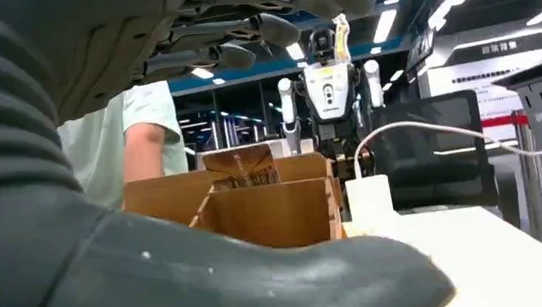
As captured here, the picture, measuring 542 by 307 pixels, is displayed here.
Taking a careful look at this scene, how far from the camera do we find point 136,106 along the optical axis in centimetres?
84.6

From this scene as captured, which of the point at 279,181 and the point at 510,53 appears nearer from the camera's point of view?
the point at 279,181

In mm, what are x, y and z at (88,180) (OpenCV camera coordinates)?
(-533, 80, 998)

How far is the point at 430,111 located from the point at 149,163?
4.062ft

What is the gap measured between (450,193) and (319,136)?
3.868ft

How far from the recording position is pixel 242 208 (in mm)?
260

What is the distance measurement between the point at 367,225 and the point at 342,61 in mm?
2102

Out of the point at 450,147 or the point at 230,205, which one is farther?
the point at 450,147

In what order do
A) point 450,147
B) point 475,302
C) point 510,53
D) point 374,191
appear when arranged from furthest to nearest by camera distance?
point 510,53, point 450,147, point 374,191, point 475,302

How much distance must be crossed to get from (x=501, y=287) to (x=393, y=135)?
1373 millimetres

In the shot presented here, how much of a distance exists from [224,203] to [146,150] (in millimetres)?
572

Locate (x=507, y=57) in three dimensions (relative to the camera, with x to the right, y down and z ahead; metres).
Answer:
(3.941, -1.611, 5.096)

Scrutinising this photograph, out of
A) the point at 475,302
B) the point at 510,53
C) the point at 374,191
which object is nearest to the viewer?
the point at 475,302

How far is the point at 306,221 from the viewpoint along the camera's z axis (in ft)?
0.824

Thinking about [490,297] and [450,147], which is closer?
[490,297]

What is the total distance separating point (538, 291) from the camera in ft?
0.790

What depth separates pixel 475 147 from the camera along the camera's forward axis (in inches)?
50.71

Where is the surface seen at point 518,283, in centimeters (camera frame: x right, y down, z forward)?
(21.2, 11.2, 25.8)

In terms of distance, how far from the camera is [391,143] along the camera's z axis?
1.557 metres

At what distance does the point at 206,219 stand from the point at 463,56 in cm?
620.2

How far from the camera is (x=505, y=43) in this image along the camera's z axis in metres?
5.115

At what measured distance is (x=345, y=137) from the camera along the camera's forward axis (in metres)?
2.350

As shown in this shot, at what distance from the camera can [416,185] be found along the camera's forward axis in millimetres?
1443
